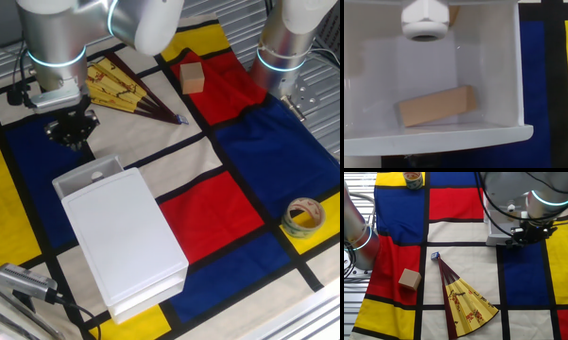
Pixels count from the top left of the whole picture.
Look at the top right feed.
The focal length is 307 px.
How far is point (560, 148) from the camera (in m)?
0.348
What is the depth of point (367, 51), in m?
0.322
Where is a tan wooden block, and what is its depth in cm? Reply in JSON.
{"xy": [438, 106], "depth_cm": 31.8}
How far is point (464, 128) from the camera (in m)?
0.267
